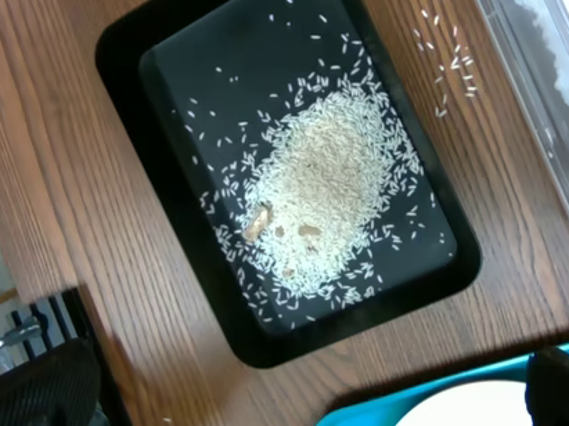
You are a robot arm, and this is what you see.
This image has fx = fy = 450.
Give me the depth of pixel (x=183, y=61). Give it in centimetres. Depth: 35.5 cm.
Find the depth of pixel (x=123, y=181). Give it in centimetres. Its depth is about 37.8 cm.
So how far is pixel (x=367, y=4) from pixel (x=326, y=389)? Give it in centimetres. My estimate is 29.3 cm.
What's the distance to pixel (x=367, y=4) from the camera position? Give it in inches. I'd estimate 12.6 in.
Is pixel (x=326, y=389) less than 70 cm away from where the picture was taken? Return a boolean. true
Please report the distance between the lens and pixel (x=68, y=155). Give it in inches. Its depth is about 15.3 in.
